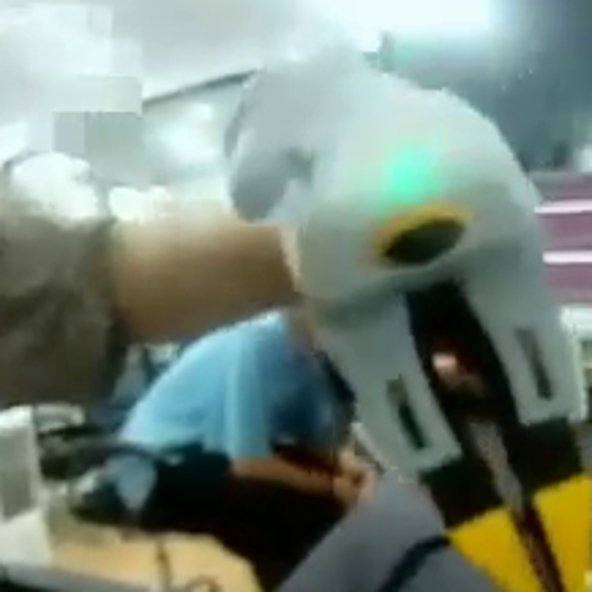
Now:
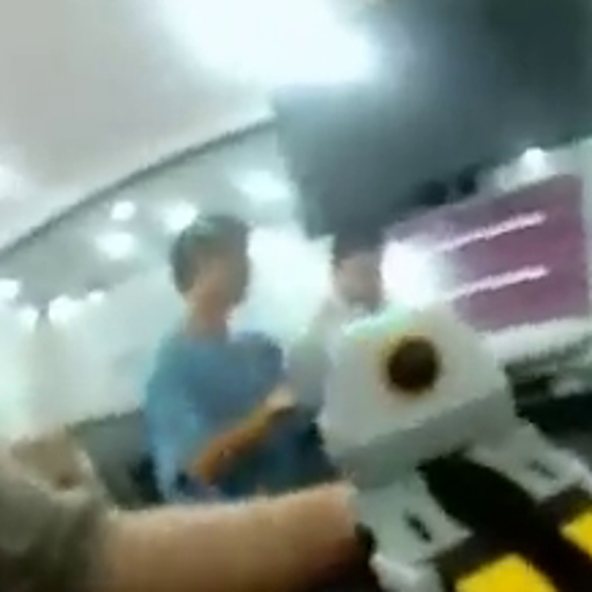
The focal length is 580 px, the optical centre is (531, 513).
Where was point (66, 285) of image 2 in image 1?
[131, 175]
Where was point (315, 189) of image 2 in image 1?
hidden
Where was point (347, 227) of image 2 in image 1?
hidden
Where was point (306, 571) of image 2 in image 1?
moved
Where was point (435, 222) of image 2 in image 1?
hidden
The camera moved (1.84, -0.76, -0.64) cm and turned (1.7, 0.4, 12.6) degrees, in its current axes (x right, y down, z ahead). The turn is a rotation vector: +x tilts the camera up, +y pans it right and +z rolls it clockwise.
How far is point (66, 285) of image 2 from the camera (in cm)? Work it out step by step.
Match in image 1: (131, 175)
Lens distortion: too large to triangulate
Estimated depth ≈ 237.8 cm
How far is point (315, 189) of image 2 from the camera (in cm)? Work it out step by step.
Match in image 1: hidden, so can't triangulate
Estimated depth ≈ 83.3 cm
